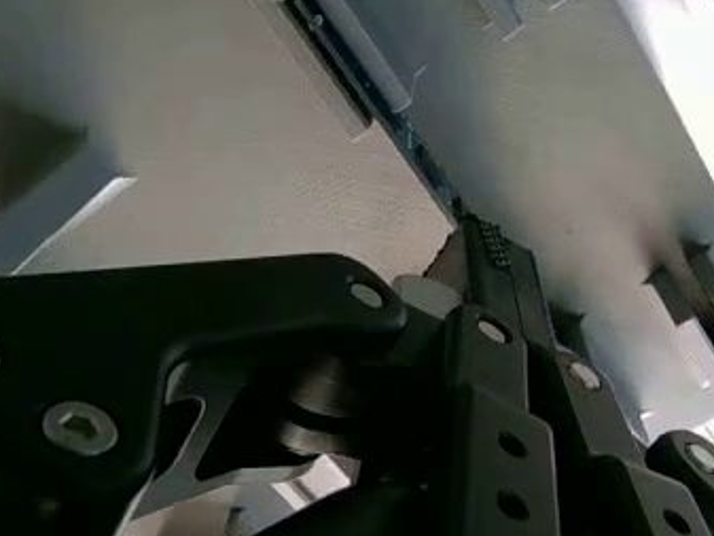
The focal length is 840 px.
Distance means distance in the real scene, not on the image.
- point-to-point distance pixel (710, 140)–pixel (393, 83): 8.1 cm
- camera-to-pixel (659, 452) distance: 11.6 cm
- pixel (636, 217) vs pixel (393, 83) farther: pixel (636, 217)
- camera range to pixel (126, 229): 21.3 cm
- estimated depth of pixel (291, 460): 11.0 cm
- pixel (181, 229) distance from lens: 21.2 cm
